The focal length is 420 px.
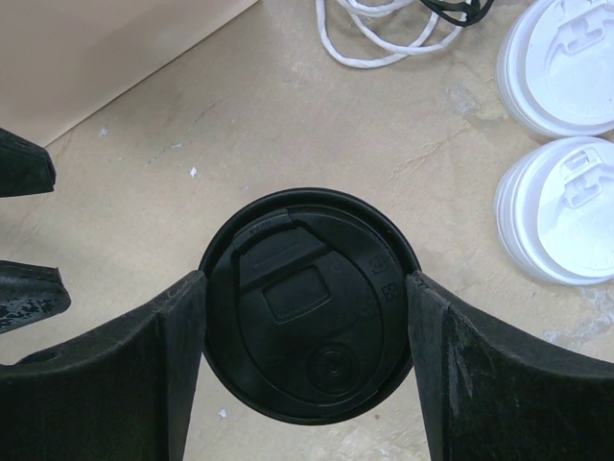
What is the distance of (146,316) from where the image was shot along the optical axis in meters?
0.10

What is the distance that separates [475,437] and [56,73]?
0.28 metres

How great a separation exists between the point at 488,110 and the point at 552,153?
0.05 m

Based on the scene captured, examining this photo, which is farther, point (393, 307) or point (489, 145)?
point (489, 145)

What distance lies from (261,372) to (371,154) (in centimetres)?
17.3

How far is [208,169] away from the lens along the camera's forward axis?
285mm

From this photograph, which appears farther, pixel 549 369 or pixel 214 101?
pixel 214 101

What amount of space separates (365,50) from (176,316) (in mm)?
230

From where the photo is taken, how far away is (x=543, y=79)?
240 millimetres

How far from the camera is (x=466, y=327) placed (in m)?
0.09

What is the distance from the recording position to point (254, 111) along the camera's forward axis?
0.28 m

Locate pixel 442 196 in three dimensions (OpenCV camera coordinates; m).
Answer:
(0.088, -0.022, 0.270)

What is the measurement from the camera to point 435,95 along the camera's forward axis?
0.27 meters

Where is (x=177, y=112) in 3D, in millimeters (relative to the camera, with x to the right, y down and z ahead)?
(-89, -81, 288)

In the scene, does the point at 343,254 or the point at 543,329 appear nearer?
the point at 343,254

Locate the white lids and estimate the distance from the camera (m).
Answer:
(576,210), 0.238 m

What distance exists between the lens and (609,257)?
23.8 centimetres

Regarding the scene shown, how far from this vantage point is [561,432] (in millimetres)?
57
